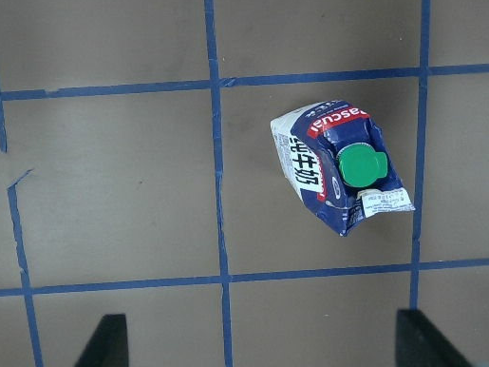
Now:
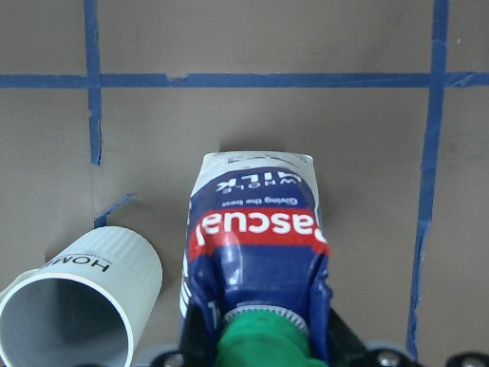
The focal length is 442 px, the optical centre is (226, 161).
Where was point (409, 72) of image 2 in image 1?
[197, 80]
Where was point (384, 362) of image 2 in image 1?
on the gripper
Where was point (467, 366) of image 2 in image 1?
on the gripper
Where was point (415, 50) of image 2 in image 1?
[199, 66]
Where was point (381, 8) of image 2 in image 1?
[175, 41]
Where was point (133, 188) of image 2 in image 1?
[31, 166]
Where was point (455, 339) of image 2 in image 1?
[248, 244]
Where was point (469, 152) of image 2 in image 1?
[240, 126]
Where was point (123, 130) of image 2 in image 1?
[20, 128]
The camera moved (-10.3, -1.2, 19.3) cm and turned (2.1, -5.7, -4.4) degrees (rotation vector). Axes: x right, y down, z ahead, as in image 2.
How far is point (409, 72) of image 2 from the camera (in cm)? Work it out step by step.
Match in image 1: (197, 80)
Lens distortion: small
With the camera's turn undone = (197, 80) rotated by (-2.1, 5.7, 4.4) degrees = (247, 96)
Shift in x = 247 - 409 = -162 px
Pixels from centre = 247 - 226 = 21 px
Depth = (focal length × move right - pixels from centre × move ahead) / shift = (442 × (-10.3) - 21 × 19.3) / (-162) = (-4552.6 - 405.3) / (-162) = -4957.9 / (-162) = 30.6 cm
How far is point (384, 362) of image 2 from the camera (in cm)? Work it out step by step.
Match in image 1: it moves with the camera, so can't triangulate
Depth by eye ≈ 10.9 cm
